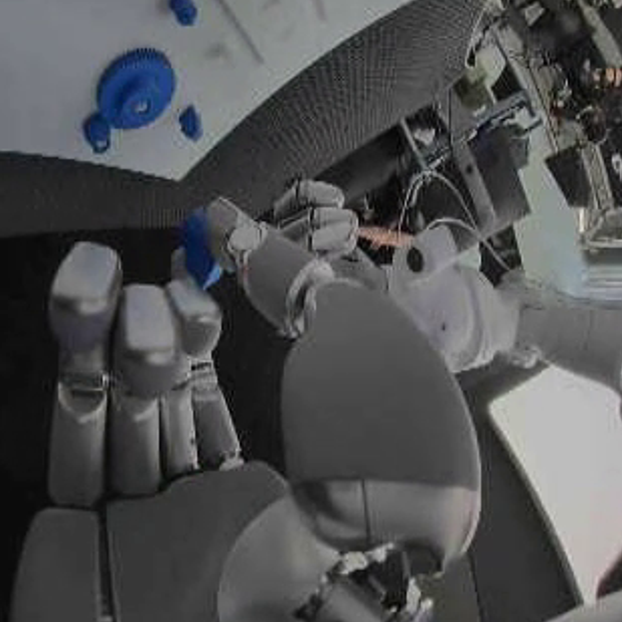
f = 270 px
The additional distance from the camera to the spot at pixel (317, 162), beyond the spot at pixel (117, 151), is 409 mm.
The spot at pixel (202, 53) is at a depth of 165 mm.
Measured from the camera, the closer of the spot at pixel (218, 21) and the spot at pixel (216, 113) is the spot at pixel (218, 21).
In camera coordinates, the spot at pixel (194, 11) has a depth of 116 mm.
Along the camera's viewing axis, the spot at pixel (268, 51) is 202 mm out.
